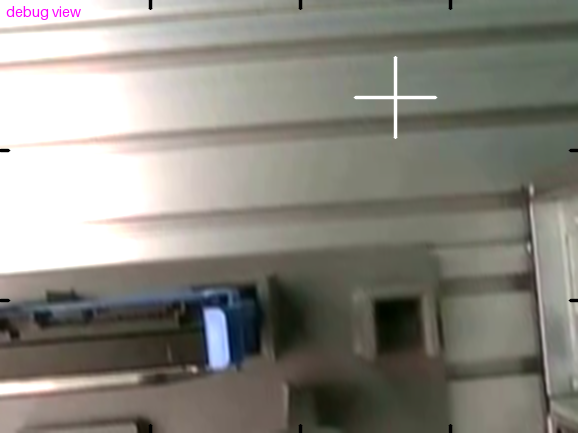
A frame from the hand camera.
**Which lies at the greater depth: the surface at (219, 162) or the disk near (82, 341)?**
surface at (219, 162)

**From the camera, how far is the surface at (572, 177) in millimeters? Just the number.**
305

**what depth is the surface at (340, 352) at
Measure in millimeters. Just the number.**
365

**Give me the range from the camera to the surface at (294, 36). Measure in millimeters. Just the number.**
383

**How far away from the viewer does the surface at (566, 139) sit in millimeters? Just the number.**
377

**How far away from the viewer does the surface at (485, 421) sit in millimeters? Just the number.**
366

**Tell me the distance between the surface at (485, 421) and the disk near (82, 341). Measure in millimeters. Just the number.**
220

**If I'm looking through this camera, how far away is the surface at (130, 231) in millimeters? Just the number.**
377

